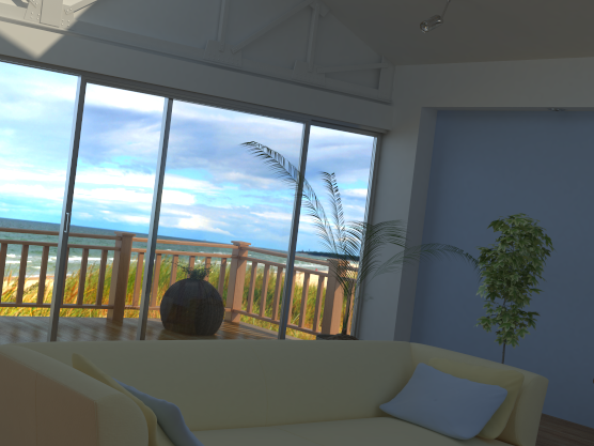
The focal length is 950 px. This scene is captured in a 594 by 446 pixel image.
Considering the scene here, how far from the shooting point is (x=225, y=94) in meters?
6.88

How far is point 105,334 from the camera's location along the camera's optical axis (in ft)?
21.3

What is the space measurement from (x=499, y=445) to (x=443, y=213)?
3.67 meters

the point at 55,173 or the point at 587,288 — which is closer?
the point at 587,288

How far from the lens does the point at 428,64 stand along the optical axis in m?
7.80

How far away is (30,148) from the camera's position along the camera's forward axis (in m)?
12.5

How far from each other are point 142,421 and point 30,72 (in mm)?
10186

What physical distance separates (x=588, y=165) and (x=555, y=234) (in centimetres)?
56

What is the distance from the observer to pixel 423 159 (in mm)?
7910

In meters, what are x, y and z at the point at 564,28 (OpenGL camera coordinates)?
(1.80, 1.31, -6.48)

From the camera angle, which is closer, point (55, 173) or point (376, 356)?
point (376, 356)

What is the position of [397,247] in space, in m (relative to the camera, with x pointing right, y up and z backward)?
(0.83, -0.20, -7.91)

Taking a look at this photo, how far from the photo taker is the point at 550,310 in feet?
23.1

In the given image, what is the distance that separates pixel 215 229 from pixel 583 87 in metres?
2.81

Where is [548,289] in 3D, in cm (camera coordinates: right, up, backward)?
(183, -48, -706)

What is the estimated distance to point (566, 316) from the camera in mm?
6938

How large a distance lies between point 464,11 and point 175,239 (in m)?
2.62

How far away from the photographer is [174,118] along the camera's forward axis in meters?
6.70

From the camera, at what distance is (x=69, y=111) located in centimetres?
1262

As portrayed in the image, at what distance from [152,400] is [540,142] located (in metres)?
4.72

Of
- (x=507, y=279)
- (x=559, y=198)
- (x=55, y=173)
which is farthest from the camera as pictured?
(x=55, y=173)

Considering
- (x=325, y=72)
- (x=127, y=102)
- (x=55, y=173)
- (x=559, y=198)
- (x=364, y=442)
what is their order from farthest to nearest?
(x=55, y=173) > (x=325, y=72) > (x=559, y=198) > (x=127, y=102) > (x=364, y=442)

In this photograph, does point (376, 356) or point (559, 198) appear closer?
point (376, 356)
